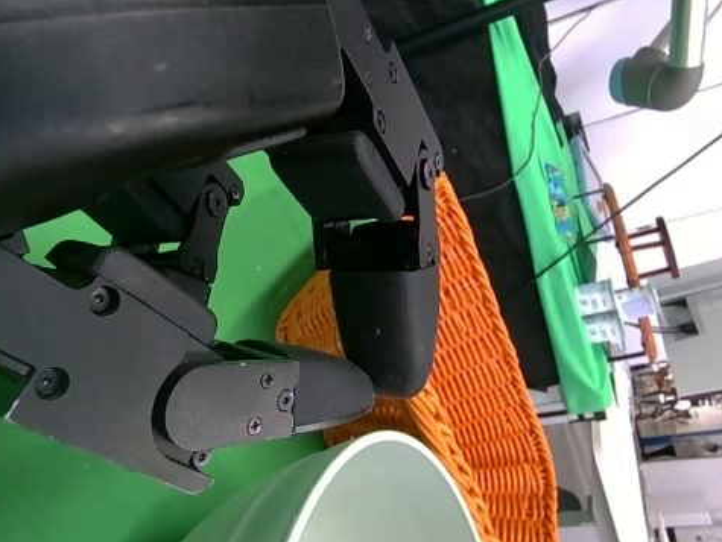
quick check: the point at (546,287) or the point at (23,491) closer to cam?
Answer: The point at (23,491).
